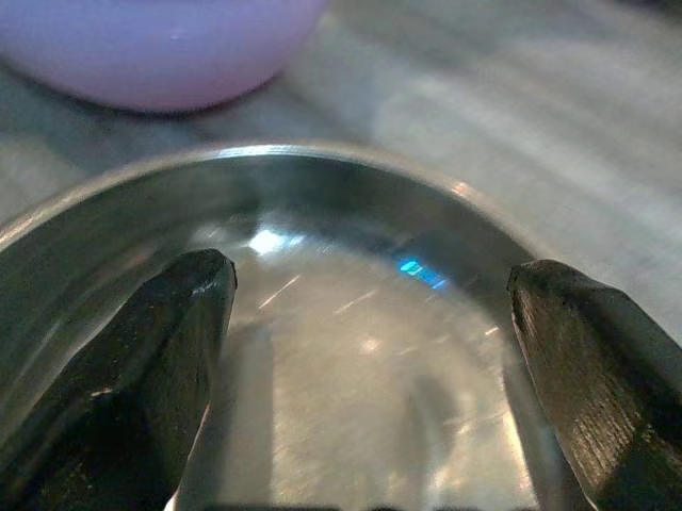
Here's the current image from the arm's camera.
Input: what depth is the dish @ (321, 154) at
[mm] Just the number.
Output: 125
